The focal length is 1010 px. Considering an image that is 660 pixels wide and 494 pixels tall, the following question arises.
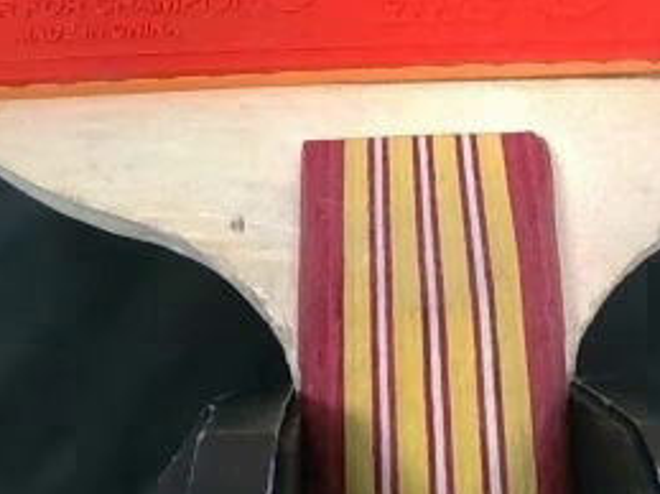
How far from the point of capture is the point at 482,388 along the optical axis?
88mm

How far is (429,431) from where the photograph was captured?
3.40 inches

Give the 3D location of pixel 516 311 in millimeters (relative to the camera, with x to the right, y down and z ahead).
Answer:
(17, 6, 93)

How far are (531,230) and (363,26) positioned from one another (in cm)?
2.9

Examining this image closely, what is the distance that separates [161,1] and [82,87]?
0.013 m

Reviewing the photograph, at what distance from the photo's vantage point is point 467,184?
10.1 cm

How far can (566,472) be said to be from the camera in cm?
8.6

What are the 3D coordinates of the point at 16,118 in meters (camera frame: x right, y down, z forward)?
(-0.034, -0.014, 0.111)

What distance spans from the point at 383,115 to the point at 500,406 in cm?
3.5

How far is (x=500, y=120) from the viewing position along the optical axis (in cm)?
10.6

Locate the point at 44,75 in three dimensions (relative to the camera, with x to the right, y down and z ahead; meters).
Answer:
(-0.031, -0.019, 0.111)

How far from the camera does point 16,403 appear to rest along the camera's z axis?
0.522 feet

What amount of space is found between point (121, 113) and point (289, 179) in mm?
20

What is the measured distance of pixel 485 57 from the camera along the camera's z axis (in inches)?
4.27

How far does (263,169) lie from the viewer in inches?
4.19

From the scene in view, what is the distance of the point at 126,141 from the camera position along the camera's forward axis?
0.358 feet

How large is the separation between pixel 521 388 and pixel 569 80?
0.037m

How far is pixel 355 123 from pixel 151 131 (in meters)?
0.022
